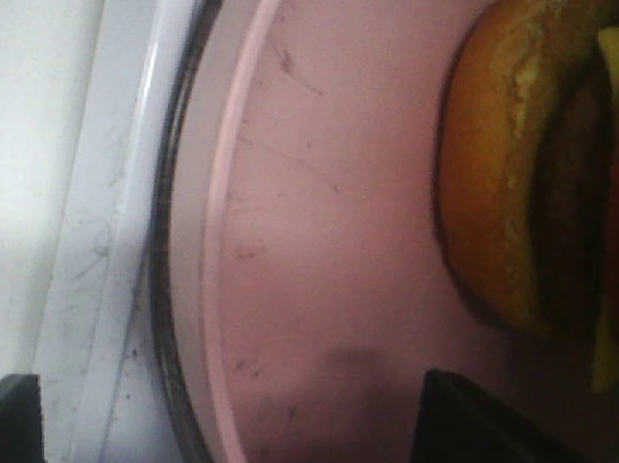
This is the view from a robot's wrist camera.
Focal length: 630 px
**Question:** Estimate the camera's range to the burger near [533, 165].
**Answer:** roughly 0.151 meters

**Question:** If I'm the end effector, what's the offset to the white microwave sill near [110, 292] from my fingertips?
**Answer:** 0.025 meters to the left, 0.018 meters up, 0.019 meters forward

**Question:** To point the jaws dead-on at the burger near [533, 165], how much should they move horizontally and vertically in the gripper frame?
**Answer:** 0.073 meters to the right, 0.038 meters up

